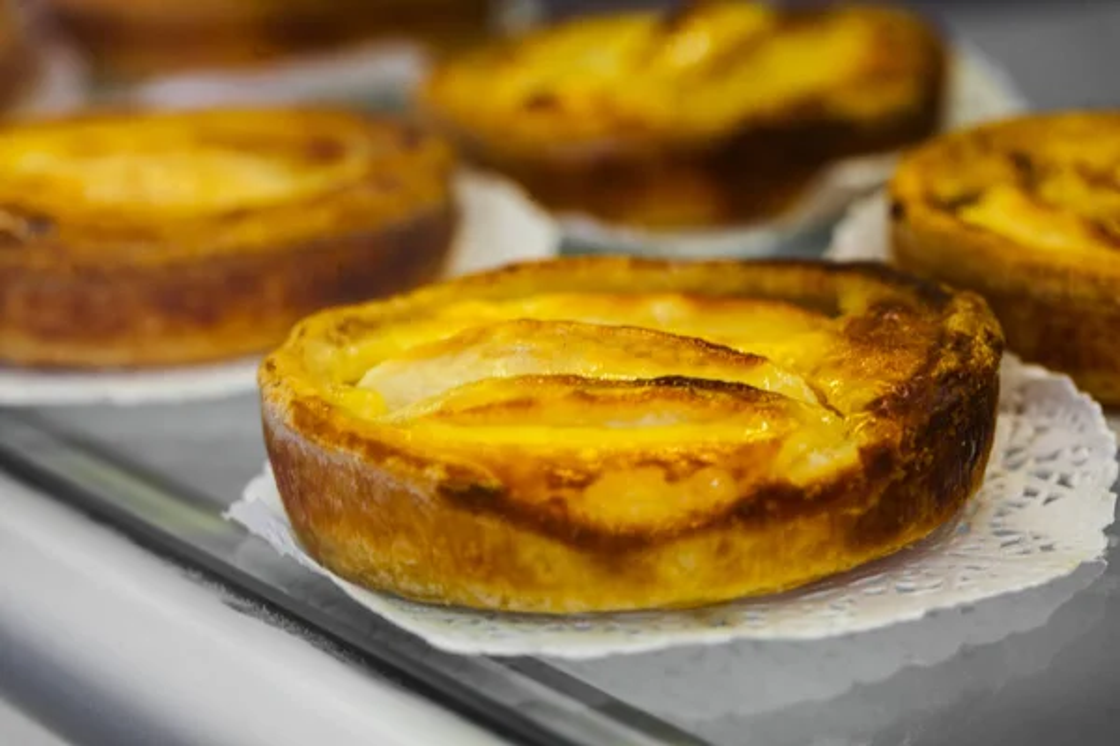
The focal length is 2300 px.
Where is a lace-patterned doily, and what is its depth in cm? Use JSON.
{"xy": [932, 575], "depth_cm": 35.3}
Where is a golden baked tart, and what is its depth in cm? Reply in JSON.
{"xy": [630, 431], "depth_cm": 35.2}
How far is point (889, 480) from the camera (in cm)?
35.0
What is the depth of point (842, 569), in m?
0.352
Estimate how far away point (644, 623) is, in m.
0.348
